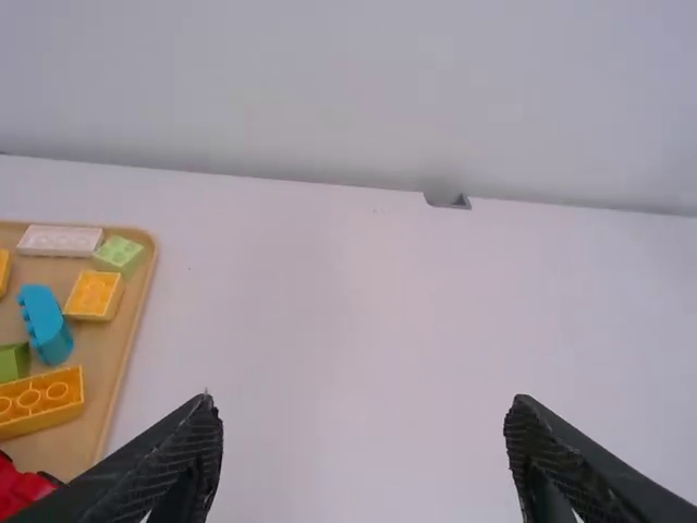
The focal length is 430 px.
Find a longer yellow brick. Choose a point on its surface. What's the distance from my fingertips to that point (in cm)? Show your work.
Where the fingertips would meet: pixel (360, 420), depth ≈ 9.5 cm
Longer yellow brick: pixel (41, 402), depth ≈ 29.0 cm
Ahead = object depth - fingertip depth = 29.0 - 9.5 = 19.5 cm
Right of the fingertips ≈ -21.8 cm
Down from the fingertips ≈ 6.0 cm
Total distance = √(ahead² + right² + down²) = √(19.5² + (-21.8)² + 6.0²) = 29.9 cm
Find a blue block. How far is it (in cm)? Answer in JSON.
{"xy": [46, 324], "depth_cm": 31.6}
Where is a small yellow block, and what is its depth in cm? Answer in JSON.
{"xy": [94, 295], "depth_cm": 35.4}
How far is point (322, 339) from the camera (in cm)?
39.4
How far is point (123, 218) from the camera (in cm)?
45.5
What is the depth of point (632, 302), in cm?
51.2
